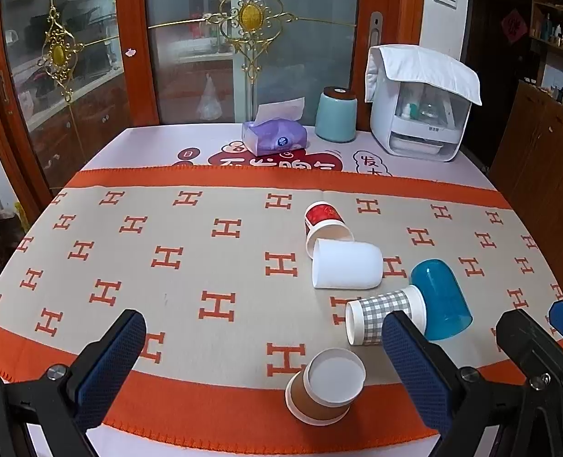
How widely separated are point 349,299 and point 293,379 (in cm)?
13.9

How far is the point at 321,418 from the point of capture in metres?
0.229

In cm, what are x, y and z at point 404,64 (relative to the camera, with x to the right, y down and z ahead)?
(28.9, -37.5, 52.2)

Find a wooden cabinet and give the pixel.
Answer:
(560,179)

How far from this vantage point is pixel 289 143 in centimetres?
64.5

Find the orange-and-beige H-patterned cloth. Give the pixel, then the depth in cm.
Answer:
[189, 271], 38.6 cm

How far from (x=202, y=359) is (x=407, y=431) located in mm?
255

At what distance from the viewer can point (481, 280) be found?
0.396 m

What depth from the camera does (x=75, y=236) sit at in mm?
416

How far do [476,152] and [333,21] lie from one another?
8.299 ft

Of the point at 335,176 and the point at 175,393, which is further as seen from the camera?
the point at 335,176

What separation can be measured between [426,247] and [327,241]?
0.703 feet

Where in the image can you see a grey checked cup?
(383, 319)

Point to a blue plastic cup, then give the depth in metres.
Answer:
(441,298), 0.305 metres

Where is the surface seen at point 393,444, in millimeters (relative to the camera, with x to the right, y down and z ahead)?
(128, 233, 223)

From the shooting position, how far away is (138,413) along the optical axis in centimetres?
23.1

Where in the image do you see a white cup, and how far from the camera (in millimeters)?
(347,264), 351 millimeters

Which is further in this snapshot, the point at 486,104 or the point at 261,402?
the point at 486,104

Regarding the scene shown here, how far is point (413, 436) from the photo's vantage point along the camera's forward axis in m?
0.227

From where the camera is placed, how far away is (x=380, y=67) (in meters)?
0.625

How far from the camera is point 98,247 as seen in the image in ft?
1.326

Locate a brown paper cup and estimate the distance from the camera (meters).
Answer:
(324, 385), 0.208 meters

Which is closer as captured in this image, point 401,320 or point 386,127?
point 401,320
